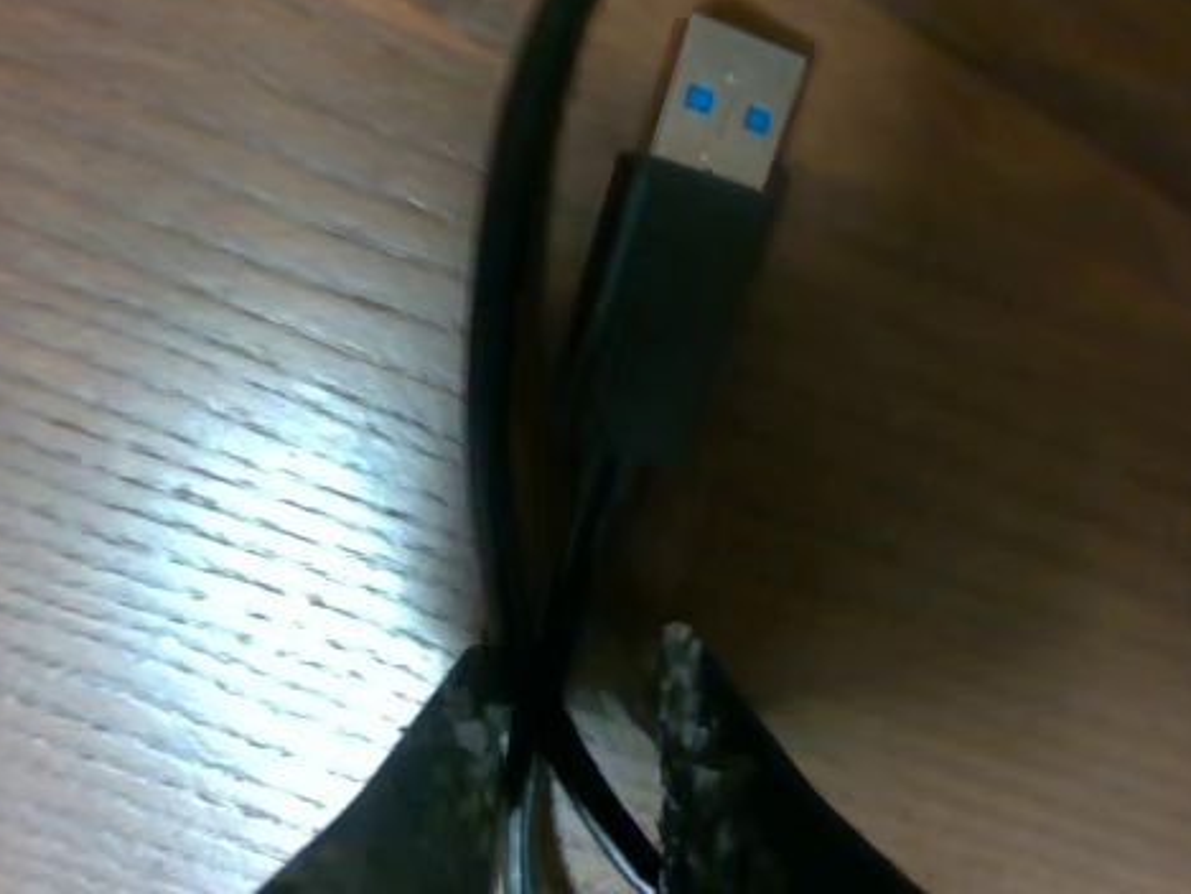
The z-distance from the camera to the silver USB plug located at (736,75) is 0.076 m.
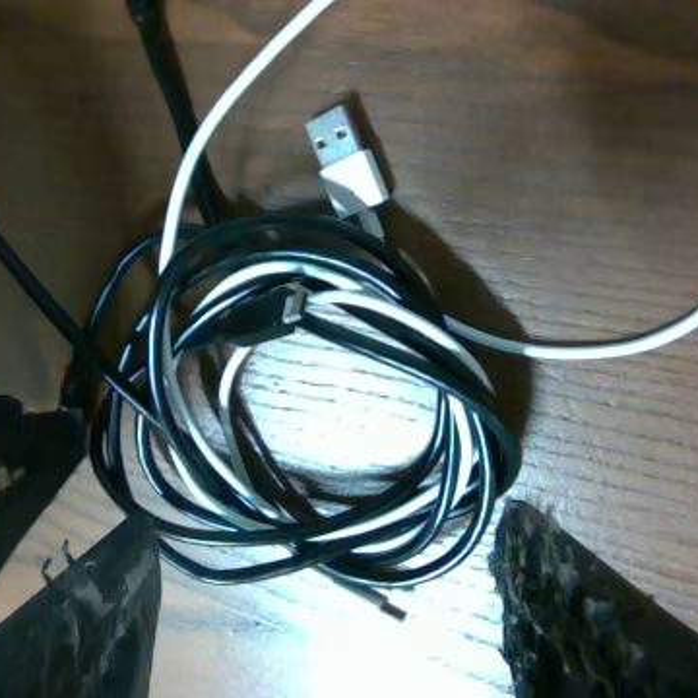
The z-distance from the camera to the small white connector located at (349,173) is 0.157 m.
